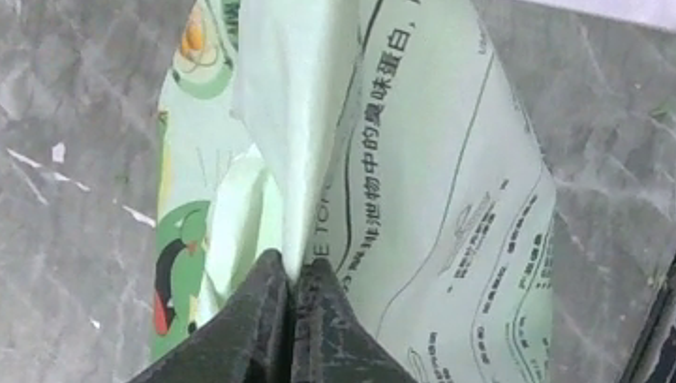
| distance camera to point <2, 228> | 351 millimeters |
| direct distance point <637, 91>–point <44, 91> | 255 millimeters |
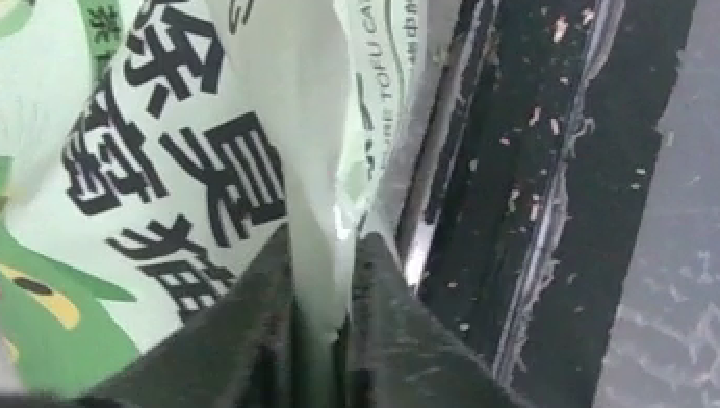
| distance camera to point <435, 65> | 389 millimeters |
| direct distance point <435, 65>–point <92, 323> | 234 millimeters |
